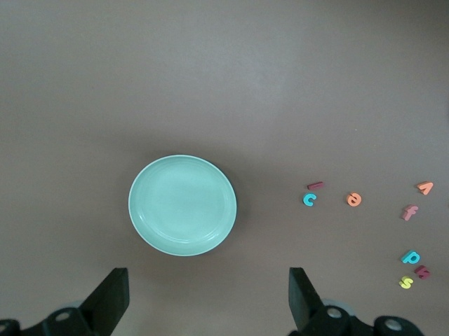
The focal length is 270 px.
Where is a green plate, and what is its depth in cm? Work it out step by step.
Location: (183, 203)
Opposite edges: (128, 205), (236, 205)
Apparent size = 236 - 128 = 108 px
Actual size ≈ 19.7 cm
Distance from the camera = focal length * actual size / apparent size = 270 * 19.7 / 108 = 49.2 cm
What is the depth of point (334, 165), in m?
0.505
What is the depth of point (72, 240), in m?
0.539
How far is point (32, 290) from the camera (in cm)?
56.4
